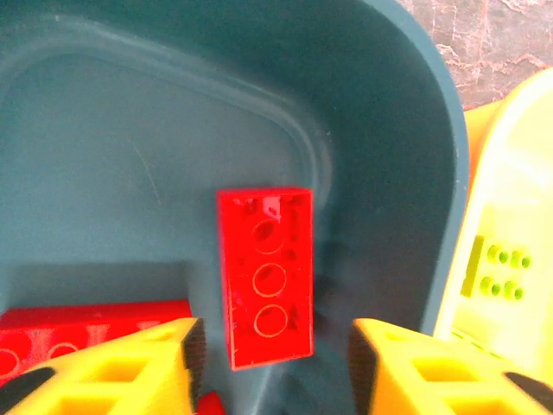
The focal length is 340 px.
[INFO] the red oblong lego located at <263, 276> depth (from camera): 12.4 cm
[INFO] shallower of the dark teal tub located at <406, 172> and the spot at pixel <390, 28>: the spot at pixel <390, 28>
[INFO] nearer the camera, the spot at pixel <47, 54> or the spot at pixel <396, 31>: the spot at pixel <396, 31>
[INFO] farther target (the spot at pixel <432, 265>, the spot at pixel <78, 160>): the spot at pixel <78, 160>
[INFO] point-to-point distance the red oblong lego located at <263, 276>–the dark teal tub located at <406, 172>: 6.2 cm
[INFO] the spot at pixel <125, 206> depth from viewpoint: 12.9 cm
